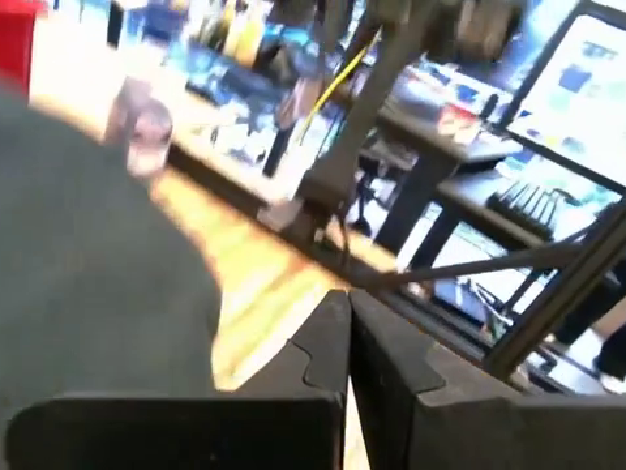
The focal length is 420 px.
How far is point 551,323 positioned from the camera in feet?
1.852

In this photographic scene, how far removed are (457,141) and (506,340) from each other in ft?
1.717

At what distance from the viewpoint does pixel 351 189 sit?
25.94 inches

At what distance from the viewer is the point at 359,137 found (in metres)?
0.651

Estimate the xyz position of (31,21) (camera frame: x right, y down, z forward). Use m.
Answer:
(-0.378, -0.286, 0.549)

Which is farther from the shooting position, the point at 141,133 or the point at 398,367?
the point at 141,133

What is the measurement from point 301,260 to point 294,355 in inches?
25.60

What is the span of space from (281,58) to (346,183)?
1.429 metres

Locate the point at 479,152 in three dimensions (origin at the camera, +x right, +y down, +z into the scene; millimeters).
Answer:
(394, -197, 1018)

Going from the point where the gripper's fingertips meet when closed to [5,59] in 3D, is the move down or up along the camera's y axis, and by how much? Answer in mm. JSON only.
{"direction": "up", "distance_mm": 257}

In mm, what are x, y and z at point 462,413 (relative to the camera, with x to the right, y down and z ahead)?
(15, 18, 42)

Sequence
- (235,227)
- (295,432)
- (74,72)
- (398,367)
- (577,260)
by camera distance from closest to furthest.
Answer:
(295,432)
(398,367)
(577,260)
(235,227)
(74,72)

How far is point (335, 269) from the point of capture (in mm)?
701

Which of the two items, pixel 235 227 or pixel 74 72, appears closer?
pixel 235 227

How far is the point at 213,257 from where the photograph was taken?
62.2 centimetres

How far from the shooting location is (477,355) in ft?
2.100

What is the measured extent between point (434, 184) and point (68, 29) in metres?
1.179

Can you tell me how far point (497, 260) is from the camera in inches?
21.35

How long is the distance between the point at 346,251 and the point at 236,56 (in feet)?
4.951

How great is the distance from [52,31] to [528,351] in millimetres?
1407

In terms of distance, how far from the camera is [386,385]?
0.215 ft

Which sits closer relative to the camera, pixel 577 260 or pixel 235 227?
pixel 577 260

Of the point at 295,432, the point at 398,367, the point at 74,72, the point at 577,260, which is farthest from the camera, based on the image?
the point at 74,72

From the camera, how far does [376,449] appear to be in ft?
0.233

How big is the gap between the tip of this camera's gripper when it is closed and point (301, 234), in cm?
59.8

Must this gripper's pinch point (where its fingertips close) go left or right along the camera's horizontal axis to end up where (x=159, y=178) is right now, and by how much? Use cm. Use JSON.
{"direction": "left", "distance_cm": 28.2}

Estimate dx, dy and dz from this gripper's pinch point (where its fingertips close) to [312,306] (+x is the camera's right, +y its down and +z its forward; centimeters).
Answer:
(-0.8, 8.5, 51.6)
